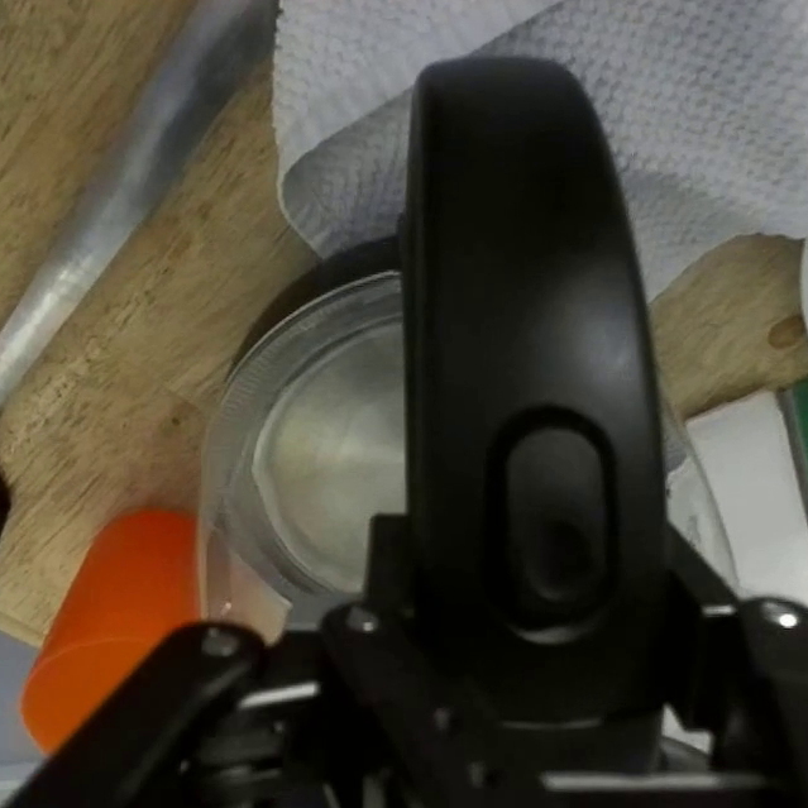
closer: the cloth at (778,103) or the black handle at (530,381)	black handle
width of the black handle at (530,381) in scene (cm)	3.7
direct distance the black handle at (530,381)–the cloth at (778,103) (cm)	16.2
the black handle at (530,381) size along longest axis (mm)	108
